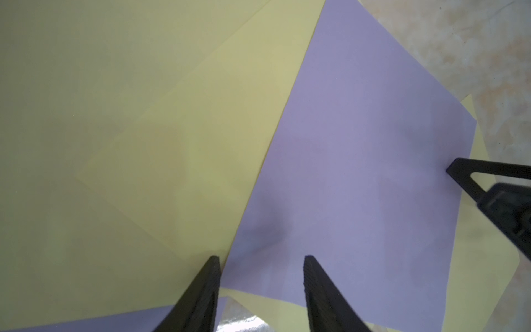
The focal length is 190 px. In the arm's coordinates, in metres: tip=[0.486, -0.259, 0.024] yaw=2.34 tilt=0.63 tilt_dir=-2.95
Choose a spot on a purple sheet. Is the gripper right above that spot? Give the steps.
Purple sheet: at (354, 199)
Where the gripper would land: (257, 258)
Gap right in the image ≈ 0.071 m
Gap up in the image ≈ 0.027 m
Image right, in the arm's axes = (cos(yaw), sin(yaw)) = (cos(2.34), sin(2.34)) = (-0.696, 0.718)
Image up, in the arm's axes = (-sin(yaw), cos(yaw)) = (-0.718, -0.696)
Move = gap right × image right + gap up × image up = 0.071 × (-0.696, 0.718) + 0.027 × (-0.718, -0.696) = (-0.069, 0.032) m
Target = tip + move = (0.486, -0.259) + (-0.069, 0.032) = (0.417, -0.227) m
Distance to move = √((-0.069)² + 0.032²) = 0.076 m
Lined up (within 0.02 m)? 0.076 ≥ 0.02, so no
